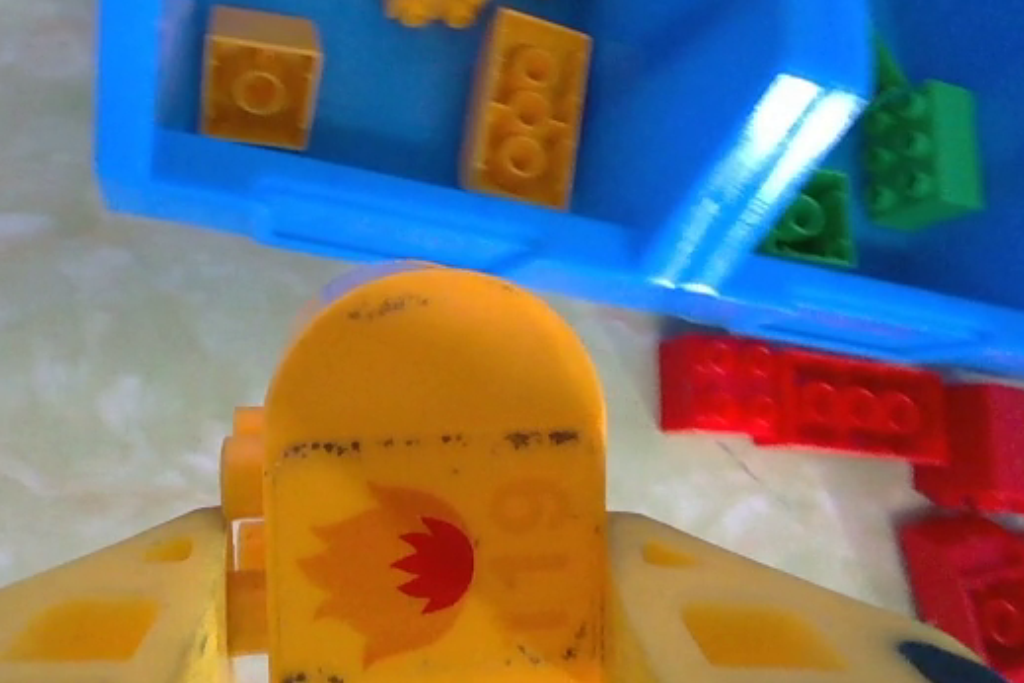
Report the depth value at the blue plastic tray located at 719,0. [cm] The camera is 20.3 cm from the blue plastic tray located at 719,0.
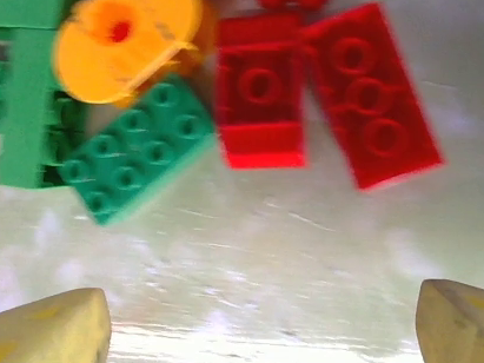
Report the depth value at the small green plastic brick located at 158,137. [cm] The camera is 18.0 cm from the small green plastic brick located at 158,137.
